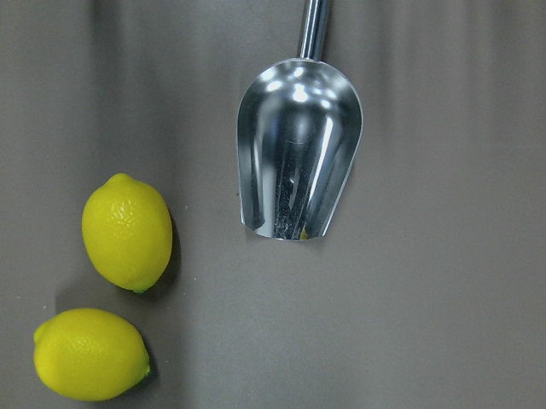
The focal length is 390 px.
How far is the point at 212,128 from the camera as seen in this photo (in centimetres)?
34.0

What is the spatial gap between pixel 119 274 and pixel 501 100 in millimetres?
348

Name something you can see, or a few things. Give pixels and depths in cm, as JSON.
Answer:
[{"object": "metal scoop", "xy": [299, 154], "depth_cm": 31.5}]

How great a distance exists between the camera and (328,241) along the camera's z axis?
13.73 inches

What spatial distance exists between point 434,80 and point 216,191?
21.2 centimetres

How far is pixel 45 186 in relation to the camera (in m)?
0.34

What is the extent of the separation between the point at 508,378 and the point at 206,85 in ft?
1.25

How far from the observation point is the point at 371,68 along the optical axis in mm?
339

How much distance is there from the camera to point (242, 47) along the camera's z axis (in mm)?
336

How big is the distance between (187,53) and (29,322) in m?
0.27

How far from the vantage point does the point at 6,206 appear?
13.42 inches

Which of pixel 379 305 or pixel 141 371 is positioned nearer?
pixel 141 371

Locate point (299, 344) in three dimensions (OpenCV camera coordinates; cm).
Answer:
(2.2, 12.7, 35.5)

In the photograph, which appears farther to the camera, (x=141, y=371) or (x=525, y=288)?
(x=525, y=288)

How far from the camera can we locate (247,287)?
1.148 feet

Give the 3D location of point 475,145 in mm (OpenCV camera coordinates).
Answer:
(177, -51, 346)

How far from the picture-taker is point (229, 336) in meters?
0.35

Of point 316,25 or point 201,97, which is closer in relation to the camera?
point 316,25
